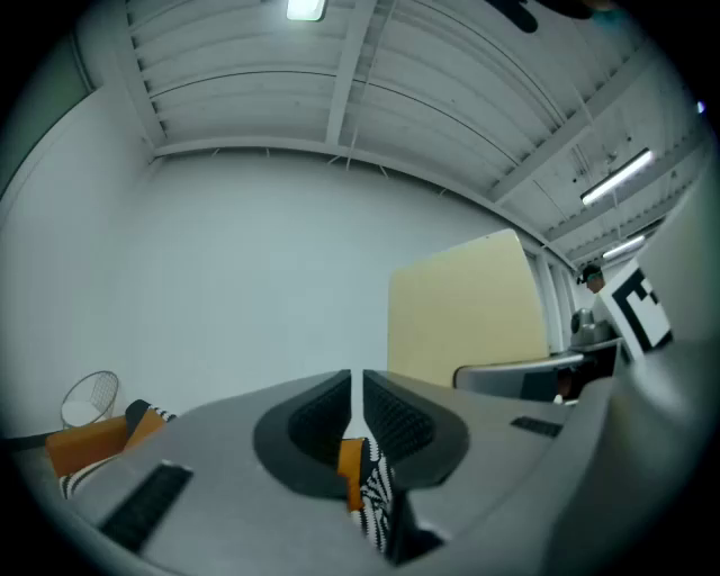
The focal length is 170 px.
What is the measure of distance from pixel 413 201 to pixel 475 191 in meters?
0.799

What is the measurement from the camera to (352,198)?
1.215 meters

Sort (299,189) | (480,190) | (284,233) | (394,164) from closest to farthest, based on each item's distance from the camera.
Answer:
(284,233) → (299,189) → (394,164) → (480,190)

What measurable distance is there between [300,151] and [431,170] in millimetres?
1235

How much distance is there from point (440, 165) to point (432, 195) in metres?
0.308

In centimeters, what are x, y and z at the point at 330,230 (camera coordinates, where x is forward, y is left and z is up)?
(108.6, 19.5, 38.8)

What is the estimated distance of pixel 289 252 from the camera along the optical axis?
97.4cm

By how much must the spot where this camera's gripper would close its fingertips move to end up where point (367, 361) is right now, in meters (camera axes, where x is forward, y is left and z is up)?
(0.800, -0.036, -0.362)

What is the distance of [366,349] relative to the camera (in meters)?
0.930

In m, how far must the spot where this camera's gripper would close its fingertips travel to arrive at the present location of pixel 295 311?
0.863

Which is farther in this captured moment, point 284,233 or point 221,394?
point 284,233

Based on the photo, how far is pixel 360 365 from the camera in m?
0.896

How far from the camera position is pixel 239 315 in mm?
803

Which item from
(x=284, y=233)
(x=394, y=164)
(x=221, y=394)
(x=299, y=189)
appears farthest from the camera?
(x=394, y=164)

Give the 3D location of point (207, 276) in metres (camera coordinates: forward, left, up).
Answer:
(0.804, 0.896, 0.071)

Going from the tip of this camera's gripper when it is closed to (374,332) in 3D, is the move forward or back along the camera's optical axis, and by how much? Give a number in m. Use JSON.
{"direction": "forward", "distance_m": 0.859}

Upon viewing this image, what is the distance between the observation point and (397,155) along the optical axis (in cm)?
129.7

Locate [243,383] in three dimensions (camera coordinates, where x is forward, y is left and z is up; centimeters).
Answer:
(71.4, 60.2, -49.5)

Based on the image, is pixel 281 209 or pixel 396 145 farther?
pixel 396 145

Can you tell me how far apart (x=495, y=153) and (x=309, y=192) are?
1824 millimetres

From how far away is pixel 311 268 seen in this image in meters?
0.982

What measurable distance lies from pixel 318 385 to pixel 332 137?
1562mm

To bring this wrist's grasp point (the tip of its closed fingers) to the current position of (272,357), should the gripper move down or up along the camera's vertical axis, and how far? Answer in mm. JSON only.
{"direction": "down", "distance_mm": 307}

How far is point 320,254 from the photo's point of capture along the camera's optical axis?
3.345 feet

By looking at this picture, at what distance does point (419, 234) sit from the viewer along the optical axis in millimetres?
1284

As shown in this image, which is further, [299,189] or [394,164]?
[394,164]

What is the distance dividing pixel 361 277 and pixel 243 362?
2.716ft
